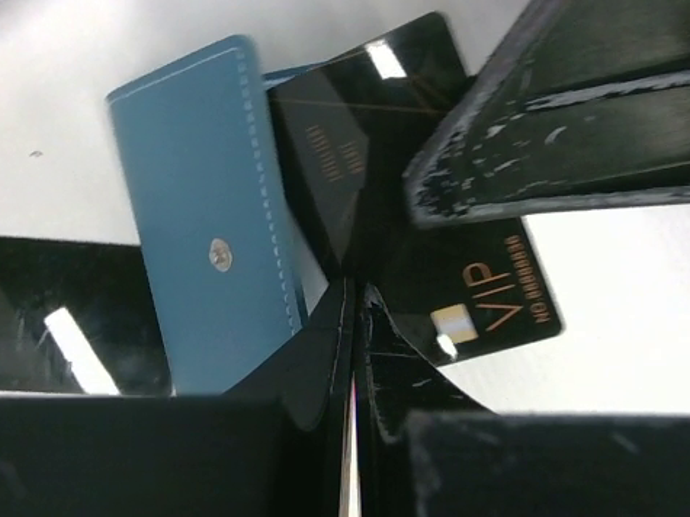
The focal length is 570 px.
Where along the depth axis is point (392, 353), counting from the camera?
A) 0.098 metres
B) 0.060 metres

A) 0.098 metres

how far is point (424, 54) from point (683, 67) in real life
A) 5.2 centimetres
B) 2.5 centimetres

A) 5.2 centimetres

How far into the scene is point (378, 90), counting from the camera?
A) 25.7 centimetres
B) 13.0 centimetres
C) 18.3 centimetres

B) 13.0 centimetres

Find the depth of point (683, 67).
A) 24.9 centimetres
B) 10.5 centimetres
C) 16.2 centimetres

B) 10.5 centimetres

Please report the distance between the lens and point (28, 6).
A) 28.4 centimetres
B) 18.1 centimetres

B) 18.1 centimetres

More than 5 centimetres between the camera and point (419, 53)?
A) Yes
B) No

A) Yes

